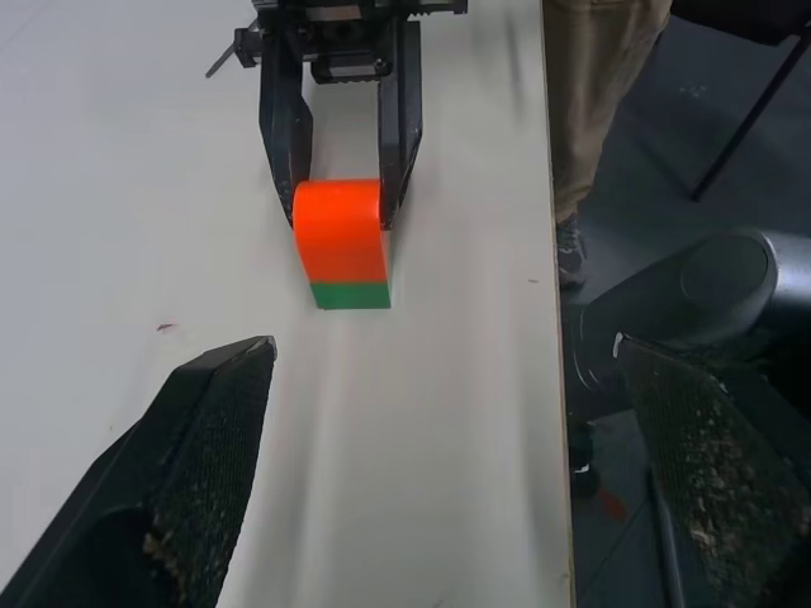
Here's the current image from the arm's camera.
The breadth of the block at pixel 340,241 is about 3 cm.
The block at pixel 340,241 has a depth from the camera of 18 cm.
